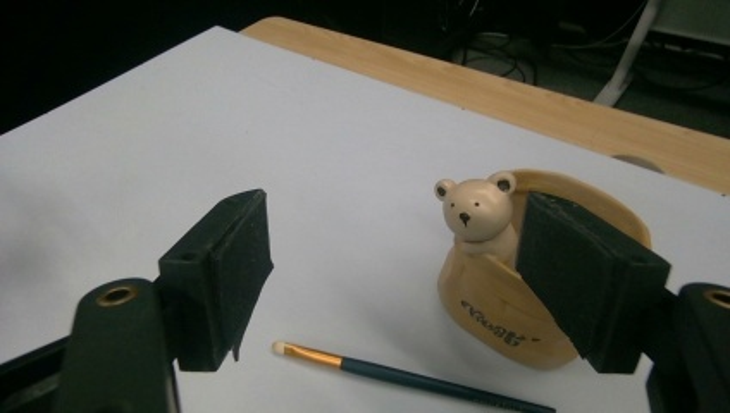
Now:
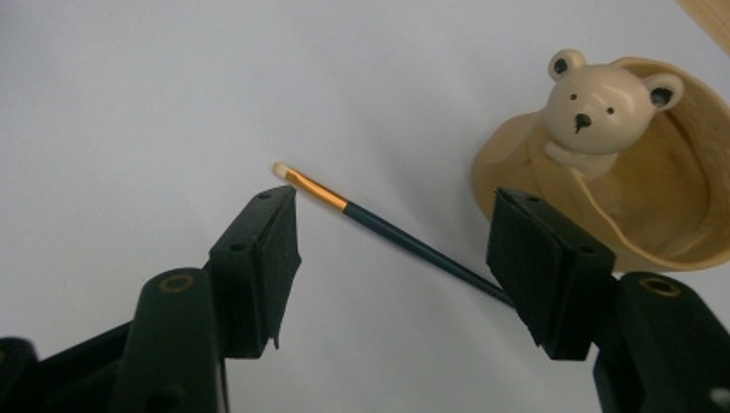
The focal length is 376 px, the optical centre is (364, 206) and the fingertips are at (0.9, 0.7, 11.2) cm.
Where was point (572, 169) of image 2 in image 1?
[486, 255]
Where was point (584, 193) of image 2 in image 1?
[504, 269]
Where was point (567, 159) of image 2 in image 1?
[478, 249]
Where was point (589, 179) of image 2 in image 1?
[503, 258]
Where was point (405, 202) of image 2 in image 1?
[392, 342]
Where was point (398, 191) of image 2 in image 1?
[383, 335]
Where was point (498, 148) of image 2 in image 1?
[446, 268]
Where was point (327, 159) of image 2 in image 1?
[317, 326]
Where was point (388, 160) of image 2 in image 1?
[366, 312]
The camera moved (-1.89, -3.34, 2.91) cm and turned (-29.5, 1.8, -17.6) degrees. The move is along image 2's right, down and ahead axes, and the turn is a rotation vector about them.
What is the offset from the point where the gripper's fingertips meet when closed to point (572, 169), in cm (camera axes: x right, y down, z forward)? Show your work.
Same point in image 1: (486, 255)
Lens distortion: small
Corrected for the turn = (486, 255) rotated by (29.5, -1.8, 17.6) degrees = (488, 93)
Parallax in x = 488 - 572 = -84 px
Pixels from centre = 488 - 364 = 124 px
Depth = (focal length · move right - pixels from centre · move ahead) / parallax = (376 · (-1.89) - 124 · 2.91) / (-84) = (-710.64 - 360.84) / (-84) = -1071.48 / (-84) = 12.8 cm
Right of the camera = (x - centre x) · depth / focal length = (572 - 364) · 12.8 / 376 = 7.1 cm
Down from the camera = (y - centre y) · depth / focal length = (169 - 206) · 12.8 / 376 = -1.3 cm
From the fingertips = (right, down, depth) - fingertips = (7.1, -1.3, 12.8) - (0.9, 0.7, 11.2) = (6.2, -2.0, 1.6) cm
If I closed now, would that point be between the fingertips? no
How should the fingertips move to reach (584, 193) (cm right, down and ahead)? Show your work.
Same point in image 1: (504, 269)
Lens distortion: small
Corrected for the turn = (504, 269) rotated by (29.5, -1.8, 17.6) degrees = (498, 113)
Parallax in x = 498 - 584 = -86 px
Pixels from centre = 498 - 364 = 134 px
Depth = (focal length · move right - pixels from centre · move ahead) / parallax = (376 · (-1.89) - 134 · 2.91) / (-86) = (-710.64 - 389.94) / (-86) = -1100.58 / (-86) = 12.8 cm
Right of the camera = (x - centre x) · depth / focal length = (584 - 364) · 12.8 / 376 = 7.5 cm
Down from the camera = (y - centre y) · depth / focal length = (193 - 206) · 12.8 / 376 = -0.4 cm
From the fingertips = (right, down, depth) - fingertips = (7.5, -0.4, 12.8) - (0.9, 0.7, 11.2) = (6.6, -1.1, 1.6) cm
If I closed now, would that point be between the fingertips? no
